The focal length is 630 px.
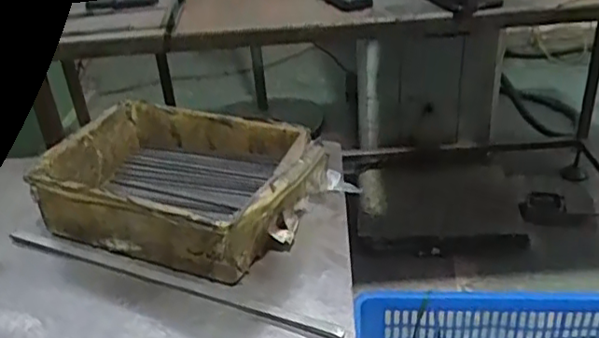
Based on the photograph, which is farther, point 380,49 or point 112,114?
point 380,49

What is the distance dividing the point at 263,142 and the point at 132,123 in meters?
0.183

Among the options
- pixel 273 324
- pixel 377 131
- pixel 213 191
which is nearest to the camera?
pixel 273 324

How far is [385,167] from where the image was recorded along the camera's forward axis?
7.260 feet

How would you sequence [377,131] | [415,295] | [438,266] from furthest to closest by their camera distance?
1. [377,131]
2. [438,266]
3. [415,295]

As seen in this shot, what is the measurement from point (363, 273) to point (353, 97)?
0.649 meters

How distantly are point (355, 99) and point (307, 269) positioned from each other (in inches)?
61.54

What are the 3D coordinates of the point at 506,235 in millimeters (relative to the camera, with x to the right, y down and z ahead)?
(561, 181, 1716)

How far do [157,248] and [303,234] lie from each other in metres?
0.144

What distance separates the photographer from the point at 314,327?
529 mm

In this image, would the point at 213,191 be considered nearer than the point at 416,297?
Yes

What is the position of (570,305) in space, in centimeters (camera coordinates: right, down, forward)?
(47.0, 23.7, 109.5)

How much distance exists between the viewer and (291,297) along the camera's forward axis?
0.572m

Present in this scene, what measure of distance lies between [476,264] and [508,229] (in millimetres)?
152

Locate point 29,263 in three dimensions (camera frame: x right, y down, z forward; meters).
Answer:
(-0.270, 0.095, 0.631)

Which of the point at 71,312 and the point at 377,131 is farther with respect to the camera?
the point at 377,131

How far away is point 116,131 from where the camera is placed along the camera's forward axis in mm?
741

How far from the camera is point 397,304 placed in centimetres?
114.0

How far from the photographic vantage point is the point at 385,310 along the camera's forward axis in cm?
114.8

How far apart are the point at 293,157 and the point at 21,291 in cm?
28.8

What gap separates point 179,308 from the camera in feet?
1.849

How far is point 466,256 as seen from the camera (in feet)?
5.466

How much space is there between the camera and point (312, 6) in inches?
43.74
